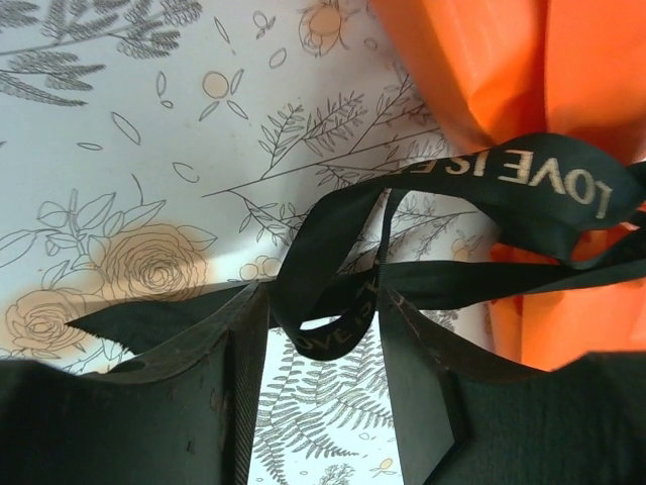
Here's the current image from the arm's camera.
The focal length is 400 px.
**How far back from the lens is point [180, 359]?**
I'd say 3.1 in.

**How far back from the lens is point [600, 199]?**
I'd say 4.6 in.

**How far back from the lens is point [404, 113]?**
I'd say 6.9 in.

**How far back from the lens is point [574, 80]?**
I'd say 4.6 in.

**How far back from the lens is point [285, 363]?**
I'd say 7.7 in.

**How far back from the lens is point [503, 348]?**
I'd say 8.3 in.

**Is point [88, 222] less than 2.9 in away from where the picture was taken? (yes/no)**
No

